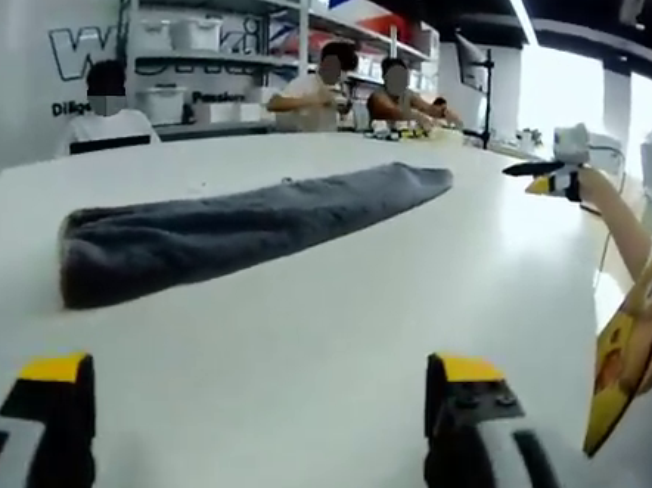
What's the camera's distance to pixel (313, 448), in inches? Return JSON.
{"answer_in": 5.3}
Along the viewing direction, how far away is pixel (123, 42), in inches? Return JSON.
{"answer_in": 65.4}
Seen from the camera, which is farther off, pixel (114, 457) or pixel (73, 283)? Return JSON.
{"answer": "pixel (73, 283)"}
How far does the camera sit from pixel (140, 330), in inches? Return JSON.
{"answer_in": 7.4}
How far would I have to move to get from pixel (313, 448) to pixel (123, 42) in a straight line, in inches? Return JSON.
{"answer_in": 108.2}
what is distance between pixel (415, 363) and pixel (73, 283)
Use inches. Return JSON.
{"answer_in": 10.6}
